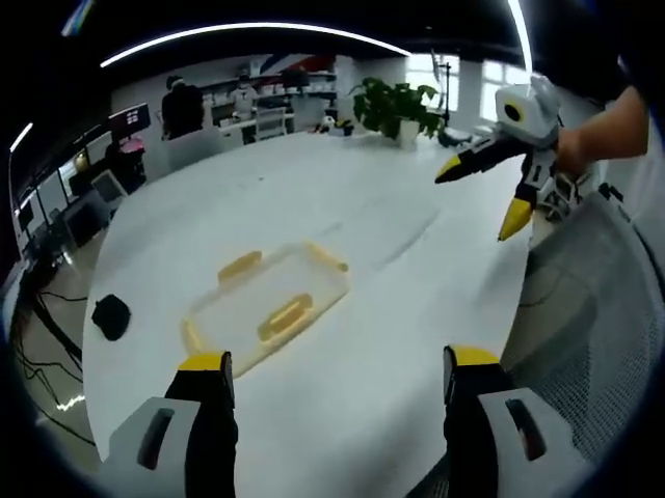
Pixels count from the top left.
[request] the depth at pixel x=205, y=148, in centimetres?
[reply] 84.6 centimetres
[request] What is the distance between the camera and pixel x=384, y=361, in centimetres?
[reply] 17.6 centimetres
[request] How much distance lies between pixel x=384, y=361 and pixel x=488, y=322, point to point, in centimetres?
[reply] 12.7 centimetres
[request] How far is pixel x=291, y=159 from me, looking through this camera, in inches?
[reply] 26.2 inches
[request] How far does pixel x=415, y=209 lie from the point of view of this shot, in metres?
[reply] 0.382 metres
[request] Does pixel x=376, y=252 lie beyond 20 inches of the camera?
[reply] no
